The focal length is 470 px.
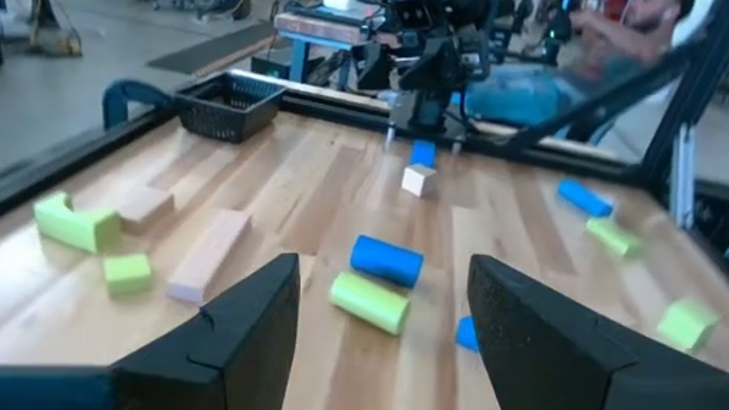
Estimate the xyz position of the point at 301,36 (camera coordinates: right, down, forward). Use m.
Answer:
(-0.247, -0.654, 1.790)

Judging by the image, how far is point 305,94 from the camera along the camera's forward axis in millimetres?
828

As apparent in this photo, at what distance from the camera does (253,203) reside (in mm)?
508

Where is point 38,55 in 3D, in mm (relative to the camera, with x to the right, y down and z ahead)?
(-2520, -1153, 3458)

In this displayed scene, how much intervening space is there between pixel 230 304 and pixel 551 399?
0.176ft

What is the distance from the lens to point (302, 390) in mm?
312

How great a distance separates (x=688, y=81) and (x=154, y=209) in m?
0.745

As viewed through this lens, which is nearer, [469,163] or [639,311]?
[639,311]

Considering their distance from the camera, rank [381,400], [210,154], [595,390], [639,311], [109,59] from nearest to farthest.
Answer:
[595,390] < [381,400] < [639,311] < [210,154] < [109,59]

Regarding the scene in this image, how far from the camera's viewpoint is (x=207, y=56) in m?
3.959

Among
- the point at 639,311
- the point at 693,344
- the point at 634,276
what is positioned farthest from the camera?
the point at 634,276

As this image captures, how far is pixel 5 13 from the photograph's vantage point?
12.213 ft

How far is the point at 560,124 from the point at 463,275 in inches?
15.55

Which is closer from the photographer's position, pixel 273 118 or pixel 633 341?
pixel 633 341

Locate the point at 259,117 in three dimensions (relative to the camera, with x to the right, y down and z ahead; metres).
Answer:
(-0.150, -0.125, 0.659)

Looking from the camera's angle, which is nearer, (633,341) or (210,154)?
(633,341)

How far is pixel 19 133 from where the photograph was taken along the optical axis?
2.390 metres

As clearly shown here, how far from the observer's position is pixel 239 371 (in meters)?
0.062

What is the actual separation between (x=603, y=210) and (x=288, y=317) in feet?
2.091

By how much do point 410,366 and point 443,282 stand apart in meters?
0.114

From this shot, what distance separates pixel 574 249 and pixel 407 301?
0.890 ft

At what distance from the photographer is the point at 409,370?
1.135 feet

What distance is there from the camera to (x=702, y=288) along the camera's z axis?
52.0 cm
